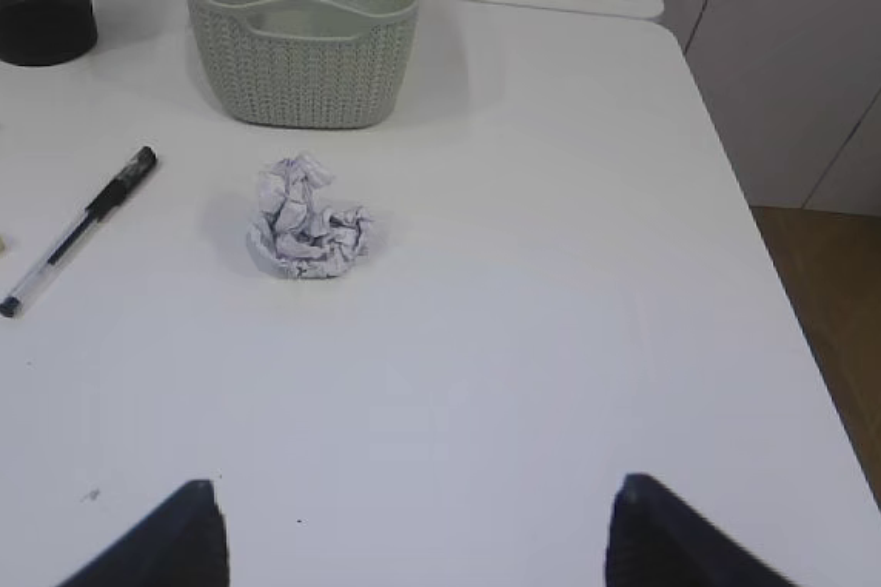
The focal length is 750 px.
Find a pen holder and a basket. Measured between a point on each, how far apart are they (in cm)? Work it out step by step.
Pen holder: pixel (23, 31), depth ≈ 52.9 cm
Basket: pixel (287, 62), depth ≈ 48.1 cm
Offset in the image plane ≈ 19.5 cm
Depth offset = 52.9 − 48.1 = 4.8 cm
Straight-line distance = √(offset in the image plane² + depth offset²) = √(19.5² + 4.8²) = 20.1 cm
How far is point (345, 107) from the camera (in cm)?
51.7
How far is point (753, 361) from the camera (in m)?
0.440
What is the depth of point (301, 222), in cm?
41.9
